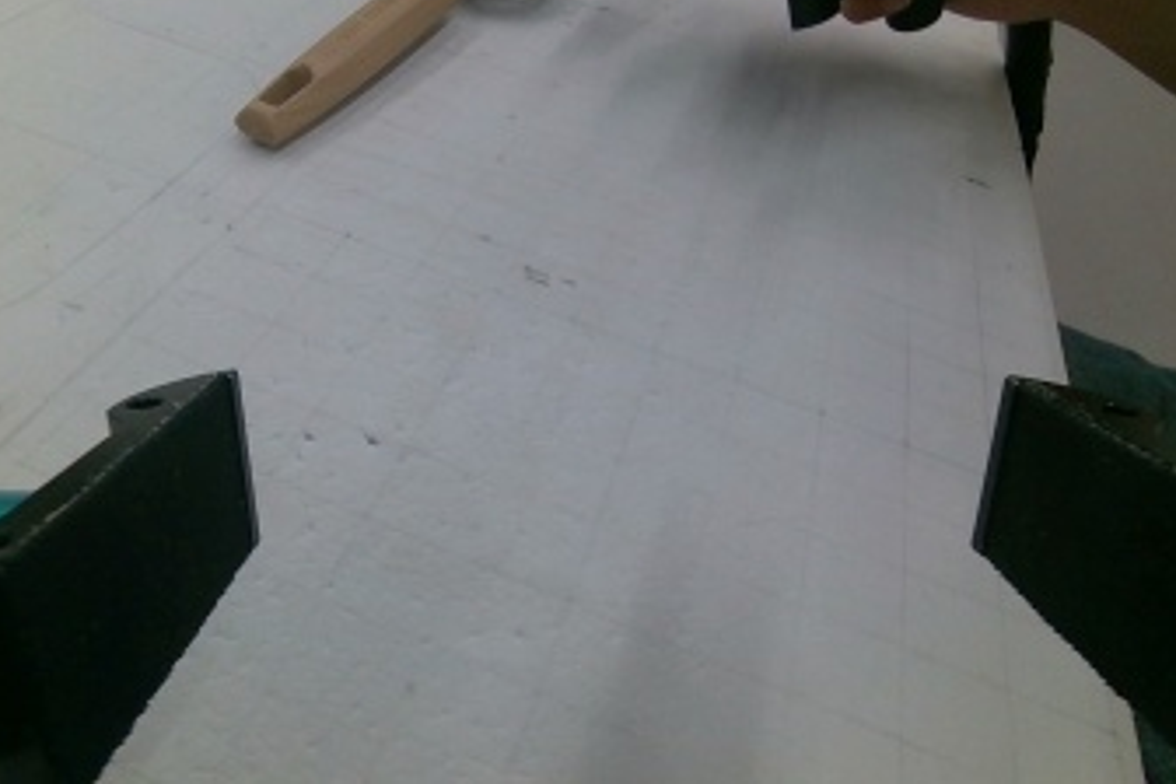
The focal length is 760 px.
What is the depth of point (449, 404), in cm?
19.0
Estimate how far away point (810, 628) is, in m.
0.17
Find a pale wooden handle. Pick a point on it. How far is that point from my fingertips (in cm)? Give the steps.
Where the fingertips would meet: at (608, 406), depth ≈ 11.2 cm
Pale wooden handle: at (400, 15), depth ≈ 27.9 cm
Ahead = object depth - fingertip depth = 27.9 - 11.2 = 16.7 cm
Right of the fingertips ≈ -6.1 cm
Down from the fingertips ≈ -13.5 cm
Distance = sqrt(ahead^2 + right^2 + down^2) = sqrt(16.7^2 + (-6.1)^2 + (-13.5)^2) = 22.3 cm
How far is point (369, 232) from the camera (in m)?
0.23
